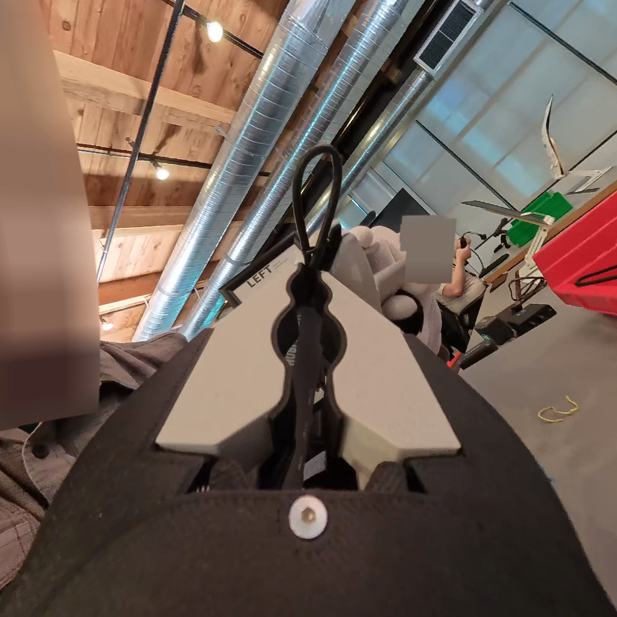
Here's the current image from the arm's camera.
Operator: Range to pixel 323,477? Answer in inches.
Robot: 8.8 in
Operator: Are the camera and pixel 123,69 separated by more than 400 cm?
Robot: No
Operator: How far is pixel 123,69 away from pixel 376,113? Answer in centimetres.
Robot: 339.5 cm
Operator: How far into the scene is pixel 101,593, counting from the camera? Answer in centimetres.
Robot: 4.2 cm
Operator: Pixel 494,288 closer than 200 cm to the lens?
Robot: Yes
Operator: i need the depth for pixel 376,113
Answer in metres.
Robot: 4.464 m
